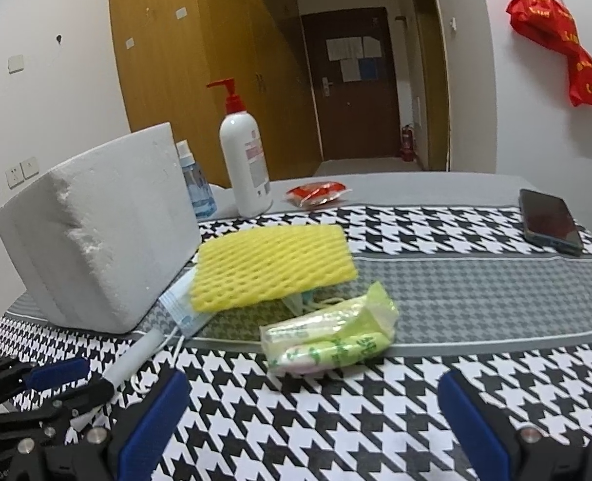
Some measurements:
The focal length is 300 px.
[request] What's the distance from my viewpoint to the point at (317, 436)? I need it in feet. Tell me briefly.
[reply] About 0.4ft from the camera.
[request] Is the point at (309, 448) or the point at (330, 65) the nearer one? Tell me briefly.
[reply] The point at (309, 448), it seems.
[request] quick q: the point at (380, 92) farther from cam than the point at (250, 102)? True or false?
[reply] True.
